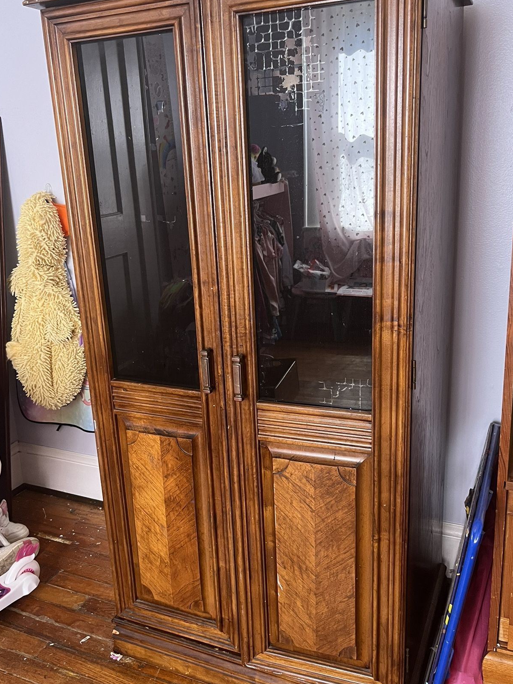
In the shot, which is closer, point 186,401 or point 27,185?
point 186,401

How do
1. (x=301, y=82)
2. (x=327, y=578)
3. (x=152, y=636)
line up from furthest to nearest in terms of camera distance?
(x=152, y=636)
(x=327, y=578)
(x=301, y=82)

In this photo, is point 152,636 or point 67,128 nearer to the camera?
point 67,128

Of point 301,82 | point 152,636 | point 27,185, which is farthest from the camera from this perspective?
point 27,185

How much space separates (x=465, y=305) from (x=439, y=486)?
58 centimetres

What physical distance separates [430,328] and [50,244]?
5.03 feet

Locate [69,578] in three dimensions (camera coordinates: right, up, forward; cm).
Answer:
(-69, -87, 238)

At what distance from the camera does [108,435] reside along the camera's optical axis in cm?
182

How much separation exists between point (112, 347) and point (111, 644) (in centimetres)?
98

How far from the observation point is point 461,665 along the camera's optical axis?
1.81 m

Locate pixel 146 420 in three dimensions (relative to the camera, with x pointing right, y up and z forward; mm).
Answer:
(-297, -212, 1750)

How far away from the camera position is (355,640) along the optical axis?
1.65 metres

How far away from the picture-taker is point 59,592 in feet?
7.57

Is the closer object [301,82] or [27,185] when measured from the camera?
[301,82]

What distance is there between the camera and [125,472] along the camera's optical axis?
183 cm

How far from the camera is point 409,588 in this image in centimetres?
161

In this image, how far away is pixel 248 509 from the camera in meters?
1.66

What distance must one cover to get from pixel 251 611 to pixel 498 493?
727mm

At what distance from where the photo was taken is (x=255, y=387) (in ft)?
5.12

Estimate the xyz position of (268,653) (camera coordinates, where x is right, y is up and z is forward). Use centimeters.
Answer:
(3, -85, 176)

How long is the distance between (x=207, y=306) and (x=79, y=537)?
1504 millimetres

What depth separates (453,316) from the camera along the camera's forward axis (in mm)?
2007

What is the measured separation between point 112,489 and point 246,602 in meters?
0.49
